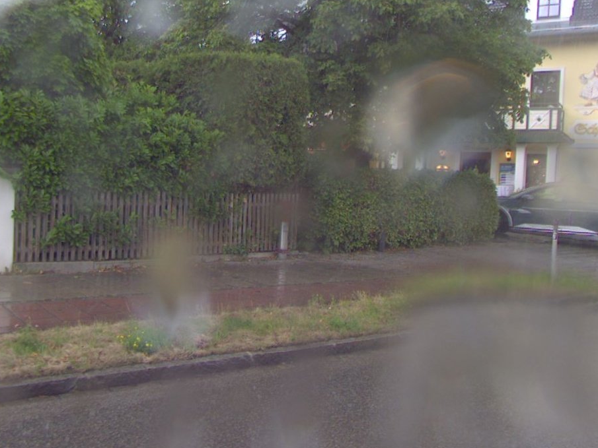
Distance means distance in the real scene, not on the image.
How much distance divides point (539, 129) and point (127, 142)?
1882 cm

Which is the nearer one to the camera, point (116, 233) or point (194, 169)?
point (116, 233)

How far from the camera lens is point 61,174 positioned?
8481mm

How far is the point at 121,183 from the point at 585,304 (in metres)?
6.65

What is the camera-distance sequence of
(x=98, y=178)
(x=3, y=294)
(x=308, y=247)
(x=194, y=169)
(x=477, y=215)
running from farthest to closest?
(x=477, y=215) → (x=308, y=247) → (x=194, y=169) → (x=98, y=178) → (x=3, y=294)

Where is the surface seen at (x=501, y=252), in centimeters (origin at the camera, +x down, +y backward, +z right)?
(55, -1474, 417)

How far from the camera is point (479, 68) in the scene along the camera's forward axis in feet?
44.0

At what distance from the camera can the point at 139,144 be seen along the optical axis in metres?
9.26

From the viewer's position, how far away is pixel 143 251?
969 cm

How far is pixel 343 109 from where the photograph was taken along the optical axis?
12.4 metres

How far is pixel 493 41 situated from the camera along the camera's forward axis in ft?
45.6

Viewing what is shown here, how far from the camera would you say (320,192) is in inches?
482

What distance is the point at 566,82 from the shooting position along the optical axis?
25379 millimetres

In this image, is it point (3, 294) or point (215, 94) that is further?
point (215, 94)

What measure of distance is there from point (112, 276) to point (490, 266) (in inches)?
256

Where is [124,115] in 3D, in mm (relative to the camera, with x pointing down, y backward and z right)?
(-1537, -9286, -2572)

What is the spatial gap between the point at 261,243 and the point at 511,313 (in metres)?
4.48

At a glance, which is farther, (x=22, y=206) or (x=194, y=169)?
(x=194, y=169)

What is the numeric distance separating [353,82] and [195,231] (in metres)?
6.32

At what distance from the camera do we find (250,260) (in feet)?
35.4

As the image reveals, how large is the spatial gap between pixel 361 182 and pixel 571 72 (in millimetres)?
15615

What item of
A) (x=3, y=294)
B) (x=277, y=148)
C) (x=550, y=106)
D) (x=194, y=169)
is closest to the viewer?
(x=3, y=294)

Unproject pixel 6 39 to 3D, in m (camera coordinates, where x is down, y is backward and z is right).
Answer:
(-2.25, -7.66, -3.68)
